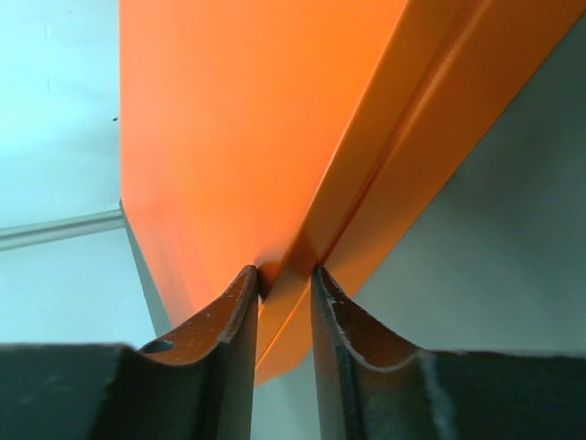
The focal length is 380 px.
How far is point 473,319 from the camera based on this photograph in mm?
151

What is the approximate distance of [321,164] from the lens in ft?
0.327

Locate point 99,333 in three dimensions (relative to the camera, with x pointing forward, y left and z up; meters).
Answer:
(0.668, 0.345, -0.203)

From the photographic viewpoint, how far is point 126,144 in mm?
278

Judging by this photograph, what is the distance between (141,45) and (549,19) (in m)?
0.191

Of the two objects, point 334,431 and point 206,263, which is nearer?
point 334,431

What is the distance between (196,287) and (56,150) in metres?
0.355

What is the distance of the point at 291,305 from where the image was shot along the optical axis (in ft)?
0.499

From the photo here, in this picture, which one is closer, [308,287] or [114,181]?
[308,287]

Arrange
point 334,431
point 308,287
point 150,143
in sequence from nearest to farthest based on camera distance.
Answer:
point 334,431, point 308,287, point 150,143

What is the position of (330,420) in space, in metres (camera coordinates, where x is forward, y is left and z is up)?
(0.090, -0.009, -0.049)

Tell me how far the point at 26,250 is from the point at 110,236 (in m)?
0.136

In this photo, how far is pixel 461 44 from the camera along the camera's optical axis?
80 mm

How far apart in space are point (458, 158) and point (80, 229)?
2.347 ft

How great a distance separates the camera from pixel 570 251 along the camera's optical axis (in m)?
0.118

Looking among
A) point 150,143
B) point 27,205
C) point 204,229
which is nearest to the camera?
point 204,229

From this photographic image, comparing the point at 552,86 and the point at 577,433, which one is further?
the point at 552,86

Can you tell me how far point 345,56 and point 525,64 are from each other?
0.187 ft

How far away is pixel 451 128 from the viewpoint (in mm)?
107

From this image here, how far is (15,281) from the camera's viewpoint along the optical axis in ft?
2.067

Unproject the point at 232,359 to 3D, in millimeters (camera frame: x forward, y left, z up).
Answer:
(76, 12, -28)

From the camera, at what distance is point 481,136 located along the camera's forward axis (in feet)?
0.416

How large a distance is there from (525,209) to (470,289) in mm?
39
